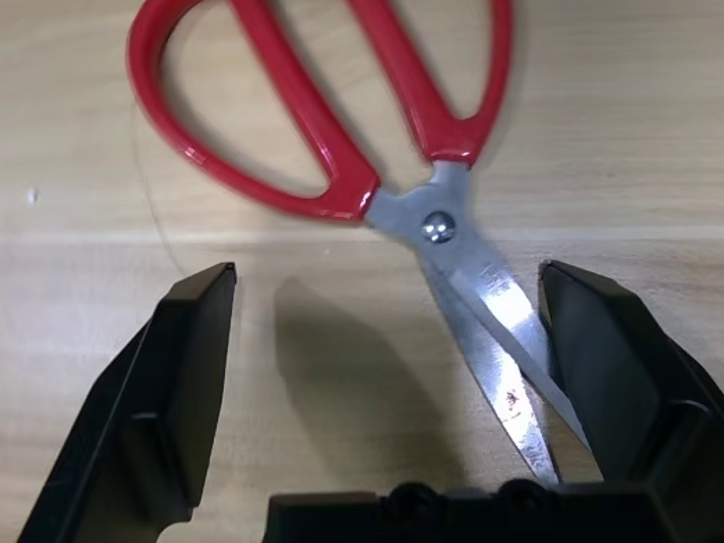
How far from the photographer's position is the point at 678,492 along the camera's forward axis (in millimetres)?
80

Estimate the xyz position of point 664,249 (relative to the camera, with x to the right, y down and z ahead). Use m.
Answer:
(0.076, -0.006, 0.133)

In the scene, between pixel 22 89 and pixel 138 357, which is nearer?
pixel 138 357

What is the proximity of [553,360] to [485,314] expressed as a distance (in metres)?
0.020

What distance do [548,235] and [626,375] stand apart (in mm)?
57

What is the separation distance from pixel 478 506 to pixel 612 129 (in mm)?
113

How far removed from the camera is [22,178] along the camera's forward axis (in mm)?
164

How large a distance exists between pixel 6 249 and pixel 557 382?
0.160 m

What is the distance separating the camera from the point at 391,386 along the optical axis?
0.466 ft

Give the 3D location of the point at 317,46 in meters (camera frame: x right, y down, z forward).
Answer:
(-0.013, -0.064, 0.154)

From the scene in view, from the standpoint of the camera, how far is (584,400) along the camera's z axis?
0.105 m

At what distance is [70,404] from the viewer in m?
0.155

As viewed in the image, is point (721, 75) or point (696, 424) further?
point (721, 75)

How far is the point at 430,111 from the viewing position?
14.0cm

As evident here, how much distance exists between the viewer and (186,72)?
0.160 meters

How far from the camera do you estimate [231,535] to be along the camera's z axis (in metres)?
0.144

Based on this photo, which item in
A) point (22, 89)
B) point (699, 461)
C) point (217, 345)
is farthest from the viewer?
point (22, 89)

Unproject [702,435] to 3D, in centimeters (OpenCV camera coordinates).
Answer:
(4.8, 2.3, 7.5)

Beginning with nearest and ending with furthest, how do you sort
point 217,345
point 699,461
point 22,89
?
point 699,461
point 217,345
point 22,89

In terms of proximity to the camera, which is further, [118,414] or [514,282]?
[514,282]

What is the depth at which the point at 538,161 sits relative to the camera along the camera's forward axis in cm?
14.1

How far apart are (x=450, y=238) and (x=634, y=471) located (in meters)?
0.070
